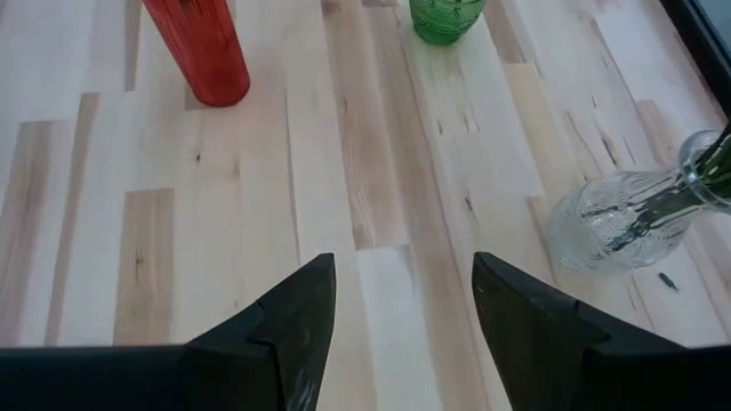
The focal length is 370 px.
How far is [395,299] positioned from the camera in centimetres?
28.0

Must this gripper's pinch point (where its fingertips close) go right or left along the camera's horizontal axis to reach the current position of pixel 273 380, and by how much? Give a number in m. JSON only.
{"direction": "left", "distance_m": 0.026}

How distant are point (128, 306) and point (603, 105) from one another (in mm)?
456

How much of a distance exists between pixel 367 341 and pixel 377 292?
36 mm

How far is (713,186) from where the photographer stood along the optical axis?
0.610 feet

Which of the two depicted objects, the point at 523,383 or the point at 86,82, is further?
the point at 86,82

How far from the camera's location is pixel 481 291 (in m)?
0.097

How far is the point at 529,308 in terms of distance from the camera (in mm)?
73

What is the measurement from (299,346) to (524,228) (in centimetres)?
28.2

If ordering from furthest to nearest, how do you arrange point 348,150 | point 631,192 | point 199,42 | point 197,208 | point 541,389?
point 348,150 → point 197,208 → point 199,42 → point 631,192 → point 541,389

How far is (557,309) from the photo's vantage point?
70 millimetres

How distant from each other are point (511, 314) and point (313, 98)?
302mm

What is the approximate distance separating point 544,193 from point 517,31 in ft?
0.632

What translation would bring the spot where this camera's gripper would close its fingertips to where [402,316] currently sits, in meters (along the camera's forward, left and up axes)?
(0.167, -0.012, -0.063)

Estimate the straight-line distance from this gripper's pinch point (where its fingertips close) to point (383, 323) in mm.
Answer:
177

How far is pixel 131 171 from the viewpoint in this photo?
30.2 centimetres

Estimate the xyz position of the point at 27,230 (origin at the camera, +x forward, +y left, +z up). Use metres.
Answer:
(0.276, 0.261, -0.017)

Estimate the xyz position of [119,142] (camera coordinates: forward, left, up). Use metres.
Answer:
(0.312, 0.215, 0.055)

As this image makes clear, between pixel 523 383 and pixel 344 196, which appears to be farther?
pixel 344 196

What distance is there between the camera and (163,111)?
1.069 ft

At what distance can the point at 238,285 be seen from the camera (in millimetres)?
274

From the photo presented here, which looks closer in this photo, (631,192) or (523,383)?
(523,383)

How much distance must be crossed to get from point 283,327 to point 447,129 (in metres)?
0.305

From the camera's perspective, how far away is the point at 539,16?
1.343 ft

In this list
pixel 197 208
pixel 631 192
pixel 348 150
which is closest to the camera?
pixel 631 192

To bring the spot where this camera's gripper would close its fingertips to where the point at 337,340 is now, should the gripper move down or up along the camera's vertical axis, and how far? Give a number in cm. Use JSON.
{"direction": "down", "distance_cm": 7.8}

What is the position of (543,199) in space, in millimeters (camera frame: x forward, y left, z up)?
(323, -150, 7)
